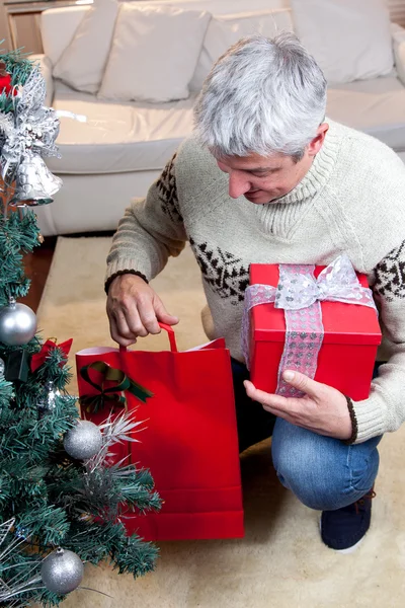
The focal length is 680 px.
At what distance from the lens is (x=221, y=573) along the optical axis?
1.41m

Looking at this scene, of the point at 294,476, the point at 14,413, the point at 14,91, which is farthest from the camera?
the point at 294,476

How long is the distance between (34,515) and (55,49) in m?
2.55

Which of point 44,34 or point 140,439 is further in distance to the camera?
point 44,34

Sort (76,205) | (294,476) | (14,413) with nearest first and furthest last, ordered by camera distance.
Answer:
1. (14,413)
2. (294,476)
3. (76,205)

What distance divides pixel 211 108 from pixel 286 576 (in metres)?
0.95

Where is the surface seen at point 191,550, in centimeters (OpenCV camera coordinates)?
(-2, 53, 145)

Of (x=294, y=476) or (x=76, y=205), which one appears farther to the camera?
(x=76, y=205)

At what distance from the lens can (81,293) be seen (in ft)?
7.71

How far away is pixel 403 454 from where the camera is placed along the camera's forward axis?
1.67 meters

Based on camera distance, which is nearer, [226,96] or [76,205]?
[226,96]

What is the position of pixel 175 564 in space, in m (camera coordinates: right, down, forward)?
(-0.06, 0.55, 1.42)

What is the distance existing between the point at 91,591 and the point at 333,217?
2.89 feet

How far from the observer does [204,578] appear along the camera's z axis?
140 centimetres

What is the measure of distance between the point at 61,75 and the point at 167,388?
7.20ft

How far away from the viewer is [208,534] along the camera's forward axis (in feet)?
4.45

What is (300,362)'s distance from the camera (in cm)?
110

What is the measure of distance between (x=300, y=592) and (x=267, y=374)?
1.70ft

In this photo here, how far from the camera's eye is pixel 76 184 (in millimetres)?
2619

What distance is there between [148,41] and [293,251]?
2021mm

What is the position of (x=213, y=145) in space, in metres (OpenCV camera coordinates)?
(0.02, -0.24, 1.01)

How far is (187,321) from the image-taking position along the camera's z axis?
216cm

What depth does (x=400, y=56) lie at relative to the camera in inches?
120
